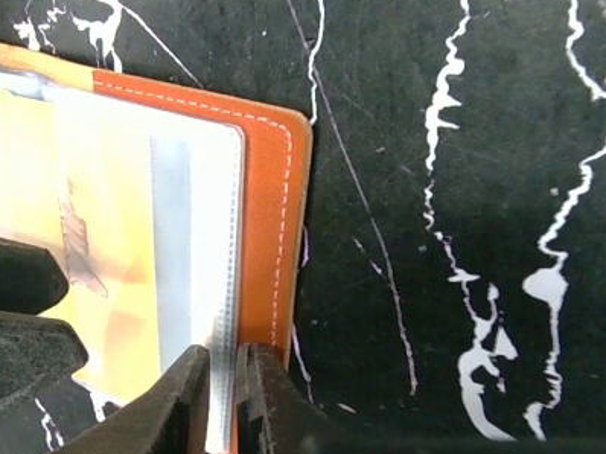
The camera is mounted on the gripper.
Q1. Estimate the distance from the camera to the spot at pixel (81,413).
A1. 20.7 cm.

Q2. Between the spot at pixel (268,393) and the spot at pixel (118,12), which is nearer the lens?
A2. The spot at pixel (268,393).

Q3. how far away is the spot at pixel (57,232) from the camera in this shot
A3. 16.4 cm.

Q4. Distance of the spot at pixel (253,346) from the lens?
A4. 13.8 cm.

